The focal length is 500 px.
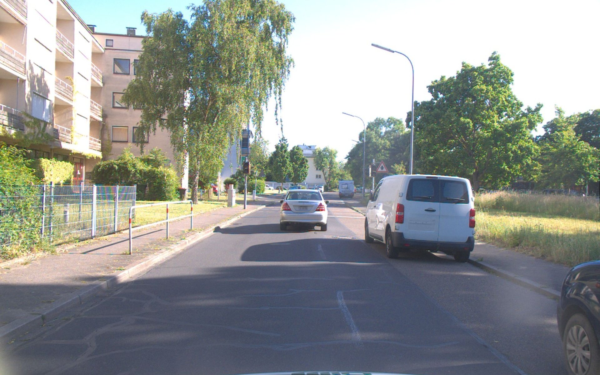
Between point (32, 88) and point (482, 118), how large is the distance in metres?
34.9

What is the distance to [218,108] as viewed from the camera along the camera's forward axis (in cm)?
2683

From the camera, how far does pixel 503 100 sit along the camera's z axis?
44.8m

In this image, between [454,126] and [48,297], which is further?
[454,126]

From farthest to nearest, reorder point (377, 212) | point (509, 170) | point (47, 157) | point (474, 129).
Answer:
point (509, 170)
point (474, 129)
point (47, 157)
point (377, 212)

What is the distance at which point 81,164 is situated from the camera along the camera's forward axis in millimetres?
42774

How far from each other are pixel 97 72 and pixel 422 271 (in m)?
40.1

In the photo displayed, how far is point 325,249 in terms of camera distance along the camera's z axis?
1265 centimetres

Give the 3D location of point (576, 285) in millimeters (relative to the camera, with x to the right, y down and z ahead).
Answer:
(2311, 821, 4302)

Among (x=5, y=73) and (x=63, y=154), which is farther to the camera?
(x=63, y=154)

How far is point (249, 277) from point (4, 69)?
68.6 feet

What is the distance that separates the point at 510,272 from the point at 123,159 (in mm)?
33174

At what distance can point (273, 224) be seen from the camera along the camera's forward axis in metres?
21.1

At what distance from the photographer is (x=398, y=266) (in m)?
10.4

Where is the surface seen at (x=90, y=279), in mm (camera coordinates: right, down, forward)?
(-3367, 1428, 7922)

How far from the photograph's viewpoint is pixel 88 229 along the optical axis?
40.0 ft

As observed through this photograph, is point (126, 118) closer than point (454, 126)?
Yes

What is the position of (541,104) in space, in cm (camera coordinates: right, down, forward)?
(2185, -708, 4667)

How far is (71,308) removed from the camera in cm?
642

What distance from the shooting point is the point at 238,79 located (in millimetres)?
28126

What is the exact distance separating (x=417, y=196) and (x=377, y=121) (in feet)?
223

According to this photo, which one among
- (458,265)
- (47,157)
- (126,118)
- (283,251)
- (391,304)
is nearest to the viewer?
(391,304)

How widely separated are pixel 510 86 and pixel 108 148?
121 ft
